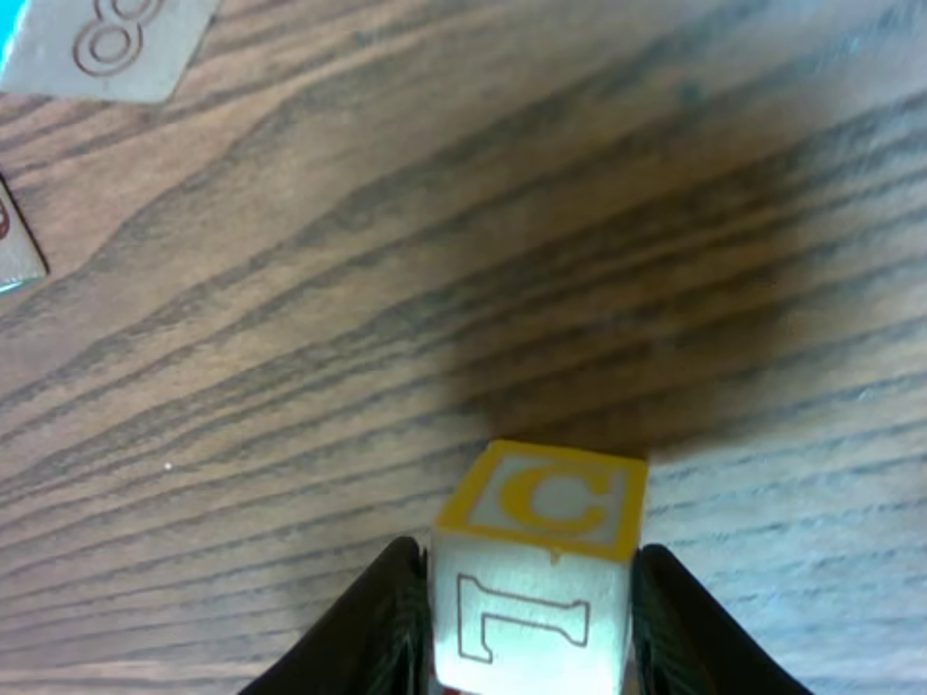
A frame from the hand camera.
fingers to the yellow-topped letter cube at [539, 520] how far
1.1 centimetres
